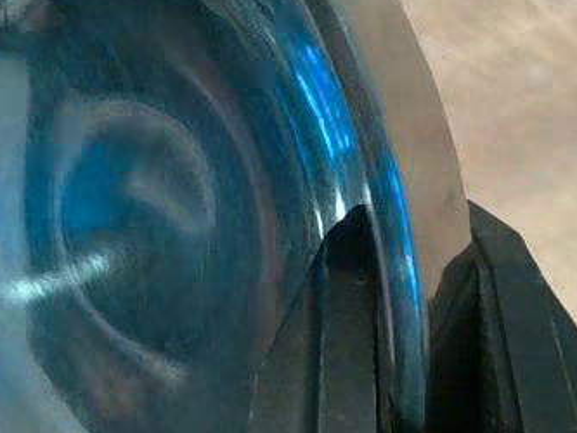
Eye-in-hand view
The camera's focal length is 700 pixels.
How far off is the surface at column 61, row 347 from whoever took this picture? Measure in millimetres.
147 millimetres
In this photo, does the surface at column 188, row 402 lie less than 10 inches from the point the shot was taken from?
yes
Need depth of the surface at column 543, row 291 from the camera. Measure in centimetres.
7.5 centimetres
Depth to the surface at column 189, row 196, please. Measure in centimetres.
12.6 centimetres
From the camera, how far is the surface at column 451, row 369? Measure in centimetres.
7.5 centimetres
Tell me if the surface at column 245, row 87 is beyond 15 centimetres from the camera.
no
